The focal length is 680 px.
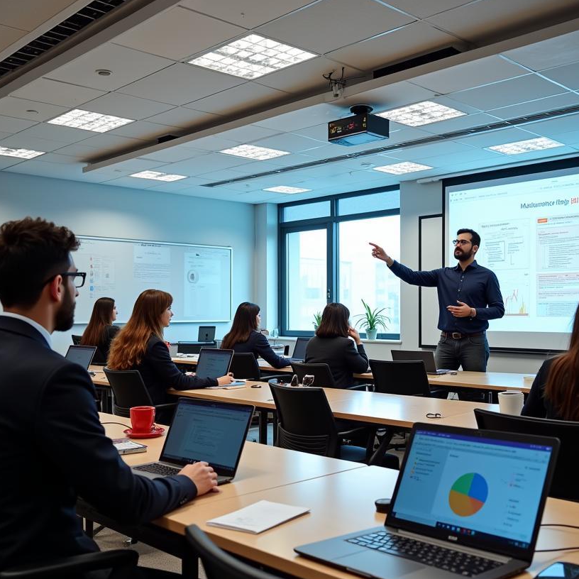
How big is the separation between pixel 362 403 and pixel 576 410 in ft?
4.81

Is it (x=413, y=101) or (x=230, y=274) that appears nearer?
(x=413, y=101)

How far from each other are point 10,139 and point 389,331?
5582mm

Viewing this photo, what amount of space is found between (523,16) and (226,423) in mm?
3546

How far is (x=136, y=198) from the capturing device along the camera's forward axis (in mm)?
9793

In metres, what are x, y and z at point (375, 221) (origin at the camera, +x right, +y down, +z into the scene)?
(1.27, -1.01, 10.10)

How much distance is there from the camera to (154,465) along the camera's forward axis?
2.15 metres

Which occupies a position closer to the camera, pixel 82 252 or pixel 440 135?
pixel 440 135

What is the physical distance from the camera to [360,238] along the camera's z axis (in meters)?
10.3

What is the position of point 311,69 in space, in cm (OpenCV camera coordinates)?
(17, -168, 522)

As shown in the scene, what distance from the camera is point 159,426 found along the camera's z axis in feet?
9.35

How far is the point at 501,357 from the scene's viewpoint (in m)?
8.34

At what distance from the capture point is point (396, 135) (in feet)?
22.3

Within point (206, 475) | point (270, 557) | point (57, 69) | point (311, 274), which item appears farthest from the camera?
point (311, 274)

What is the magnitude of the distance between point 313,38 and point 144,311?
7.05 feet

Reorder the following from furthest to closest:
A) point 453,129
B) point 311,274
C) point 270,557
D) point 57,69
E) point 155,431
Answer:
point 311,274, point 453,129, point 57,69, point 155,431, point 270,557

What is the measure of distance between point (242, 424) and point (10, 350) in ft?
2.41

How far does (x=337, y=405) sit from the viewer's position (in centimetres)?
359

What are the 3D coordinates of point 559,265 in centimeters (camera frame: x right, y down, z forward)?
(303, -27, 761)

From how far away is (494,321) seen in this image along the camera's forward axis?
8.31 meters

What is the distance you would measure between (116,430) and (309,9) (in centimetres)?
278

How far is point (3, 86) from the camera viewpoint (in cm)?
571
